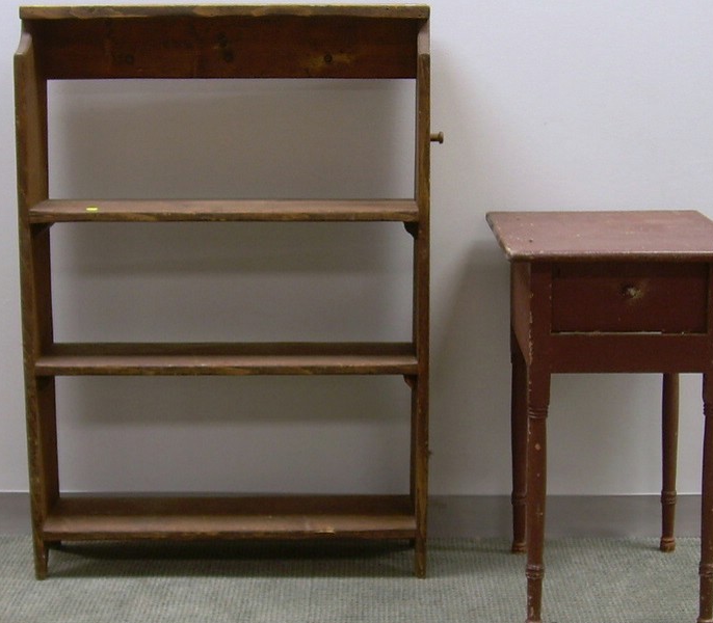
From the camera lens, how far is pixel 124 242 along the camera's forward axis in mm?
3142

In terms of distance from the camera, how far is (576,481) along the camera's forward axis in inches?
127

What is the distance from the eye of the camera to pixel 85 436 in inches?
127

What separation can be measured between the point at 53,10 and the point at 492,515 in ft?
5.43

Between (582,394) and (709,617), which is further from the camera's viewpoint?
(582,394)

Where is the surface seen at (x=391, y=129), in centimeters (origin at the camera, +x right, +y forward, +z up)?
(9, 307, 46)

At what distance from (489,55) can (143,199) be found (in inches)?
36.5

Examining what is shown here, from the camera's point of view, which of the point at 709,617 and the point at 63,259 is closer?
the point at 709,617

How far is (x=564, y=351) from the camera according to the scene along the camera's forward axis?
99.1 inches

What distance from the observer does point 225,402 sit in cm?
321

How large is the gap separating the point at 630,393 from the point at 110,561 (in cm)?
139

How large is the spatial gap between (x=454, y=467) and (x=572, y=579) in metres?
0.45

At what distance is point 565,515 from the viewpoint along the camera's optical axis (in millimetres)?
3220

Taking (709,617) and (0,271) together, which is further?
(0,271)

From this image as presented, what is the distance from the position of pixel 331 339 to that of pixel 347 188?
15.4 inches

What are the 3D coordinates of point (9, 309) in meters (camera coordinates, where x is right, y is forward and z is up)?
(-0.90, 3.20, 0.00)

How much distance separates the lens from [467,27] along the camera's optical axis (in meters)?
3.02

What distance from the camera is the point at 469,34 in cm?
302

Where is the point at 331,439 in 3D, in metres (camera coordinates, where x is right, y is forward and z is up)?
(-0.07, 3.22, -0.34)

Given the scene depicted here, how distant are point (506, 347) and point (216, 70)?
1.01 metres

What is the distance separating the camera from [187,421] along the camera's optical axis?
3219 millimetres
